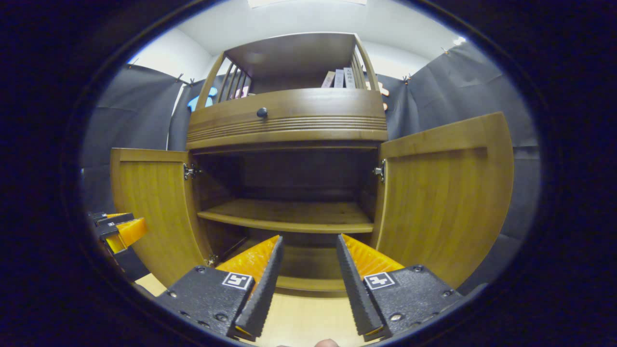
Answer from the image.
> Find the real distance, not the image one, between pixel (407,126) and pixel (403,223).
Going straight from pixel (407,126) to pixel (403,223) covers 1117 millimetres.
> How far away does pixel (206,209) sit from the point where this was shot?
Looking through the camera, pixel (206,209) is about 448 millimetres away.
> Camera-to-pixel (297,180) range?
Pixel (297,180) appears at a camera distance of 648 millimetres.
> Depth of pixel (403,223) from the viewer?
From the look of it, pixel (403,223) is 222 millimetres from the camera.
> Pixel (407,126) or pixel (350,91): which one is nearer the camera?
Between pixel (407,126) and pixel (350,91), the lens is nearest to pixel (350,91).
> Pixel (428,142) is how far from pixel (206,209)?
Pixel (206,209) and pixel (428,142) are 629 millimetres apart.
